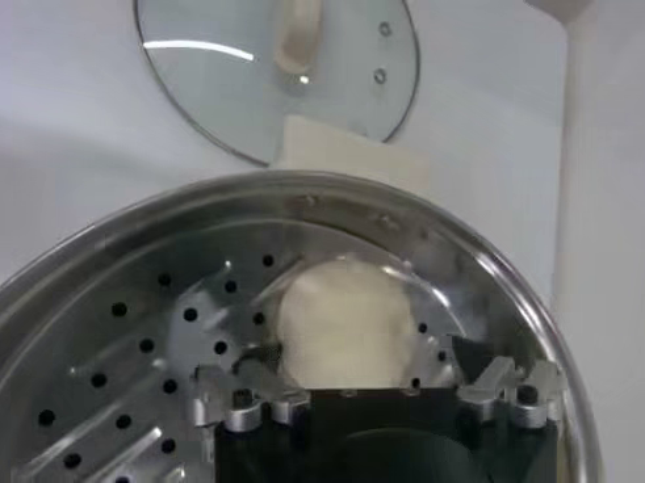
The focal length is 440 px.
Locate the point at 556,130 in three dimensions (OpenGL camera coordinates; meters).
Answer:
(0.291, 0.138, -0.522)

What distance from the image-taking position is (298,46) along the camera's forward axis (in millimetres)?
399

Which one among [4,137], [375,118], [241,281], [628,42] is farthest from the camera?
[628,42]

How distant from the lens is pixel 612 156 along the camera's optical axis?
1.585 feet

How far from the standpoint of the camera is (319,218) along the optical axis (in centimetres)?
24.2

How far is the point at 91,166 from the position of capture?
0.366 metres

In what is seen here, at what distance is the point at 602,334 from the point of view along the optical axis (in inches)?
17.17

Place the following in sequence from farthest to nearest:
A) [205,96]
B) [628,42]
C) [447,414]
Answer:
1. [628,42]
2. [205,96]
3. [447,414]

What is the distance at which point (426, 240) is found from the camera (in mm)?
244

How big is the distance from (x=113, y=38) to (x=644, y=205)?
21.29 inches

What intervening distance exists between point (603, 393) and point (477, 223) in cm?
21.3

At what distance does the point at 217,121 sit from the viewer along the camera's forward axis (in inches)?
15.81

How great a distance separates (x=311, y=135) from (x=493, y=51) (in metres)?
0.411

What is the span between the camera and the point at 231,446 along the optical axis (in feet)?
0.460

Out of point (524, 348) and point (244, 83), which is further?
point (244, 83)

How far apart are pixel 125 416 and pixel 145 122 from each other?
0.260 meters

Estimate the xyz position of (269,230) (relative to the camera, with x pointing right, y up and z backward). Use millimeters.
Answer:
(-29, 6, -243)

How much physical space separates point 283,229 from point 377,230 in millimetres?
56

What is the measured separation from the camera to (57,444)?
20.0 cm

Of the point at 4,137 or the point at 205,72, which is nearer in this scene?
the point at 4,137

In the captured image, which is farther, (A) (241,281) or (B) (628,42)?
(B) (628,42)

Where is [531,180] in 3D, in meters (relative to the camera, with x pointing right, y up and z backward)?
(0.246, 0.072, -0.496)

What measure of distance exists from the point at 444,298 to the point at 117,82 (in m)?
0.325
